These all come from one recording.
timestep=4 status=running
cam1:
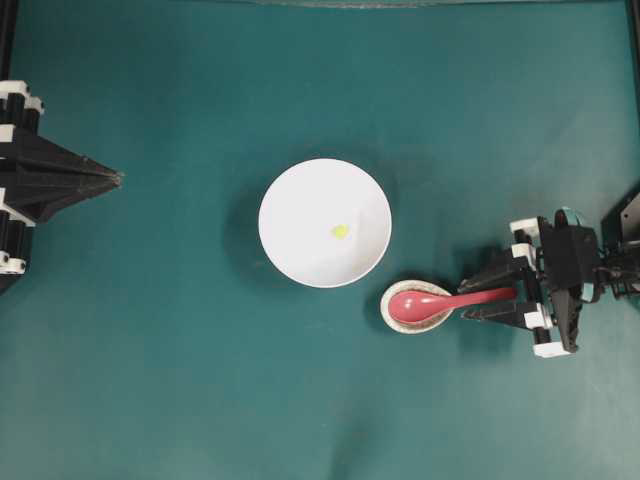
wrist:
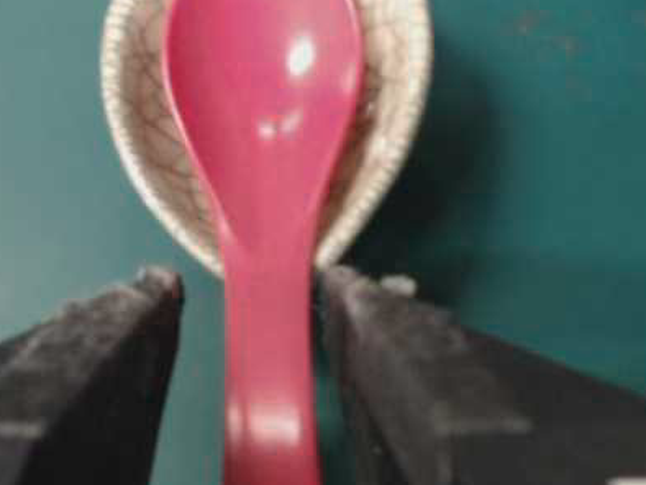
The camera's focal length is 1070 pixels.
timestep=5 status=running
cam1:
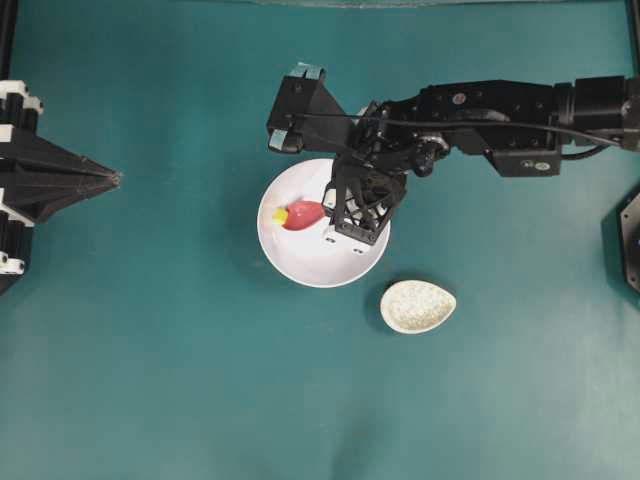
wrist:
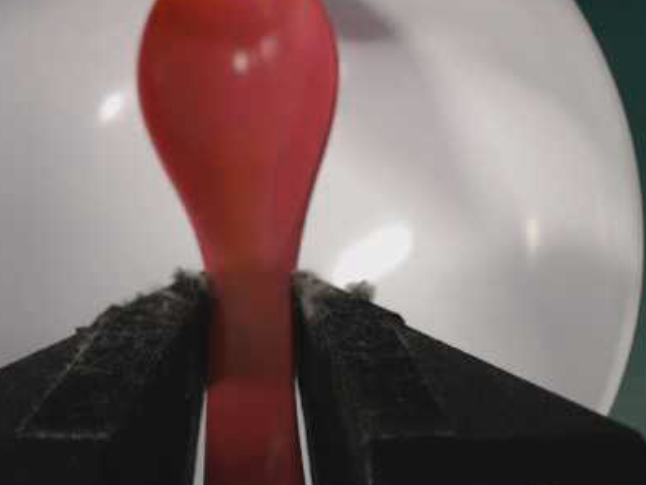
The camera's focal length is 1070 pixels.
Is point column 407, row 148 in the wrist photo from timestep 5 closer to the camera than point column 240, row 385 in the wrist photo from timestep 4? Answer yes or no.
No
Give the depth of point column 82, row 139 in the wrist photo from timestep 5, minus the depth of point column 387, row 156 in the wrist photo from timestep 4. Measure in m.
0.038
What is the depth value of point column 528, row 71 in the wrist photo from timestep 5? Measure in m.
0.191
